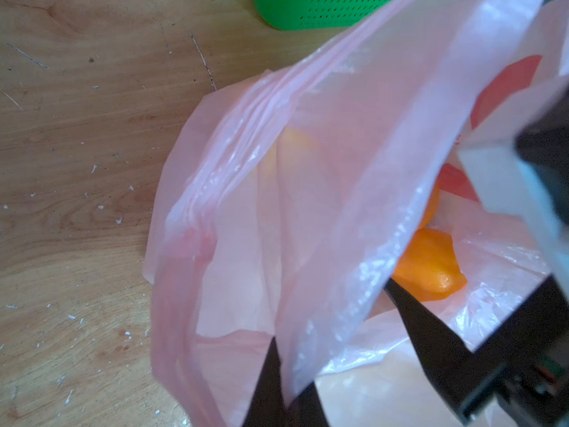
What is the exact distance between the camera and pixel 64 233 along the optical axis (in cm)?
20.9

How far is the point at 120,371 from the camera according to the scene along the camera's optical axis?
0.689 feet

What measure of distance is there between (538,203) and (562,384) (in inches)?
2.66

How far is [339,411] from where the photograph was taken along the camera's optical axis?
252 mm

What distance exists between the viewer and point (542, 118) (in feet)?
0.206

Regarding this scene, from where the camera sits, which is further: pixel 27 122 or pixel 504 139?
pixel 27 122

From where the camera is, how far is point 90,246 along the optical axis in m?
0.213

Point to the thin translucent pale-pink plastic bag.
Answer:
(248,218)

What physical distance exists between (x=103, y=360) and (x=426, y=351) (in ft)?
0.753

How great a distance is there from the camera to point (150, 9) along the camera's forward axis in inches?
9.77

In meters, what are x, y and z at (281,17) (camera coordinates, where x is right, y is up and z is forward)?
(-0.003, 0.193, 0.263)

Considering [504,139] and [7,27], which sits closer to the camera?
[504,139]

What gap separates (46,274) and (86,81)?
15.6cm

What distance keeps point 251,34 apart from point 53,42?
18.1 cm

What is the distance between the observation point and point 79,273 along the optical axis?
209mm

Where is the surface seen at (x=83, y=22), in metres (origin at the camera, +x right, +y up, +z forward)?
(-0.185, 0.165, 0.230)

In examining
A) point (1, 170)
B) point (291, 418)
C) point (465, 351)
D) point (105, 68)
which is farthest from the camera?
point (105, 68)

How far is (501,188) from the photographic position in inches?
2.94
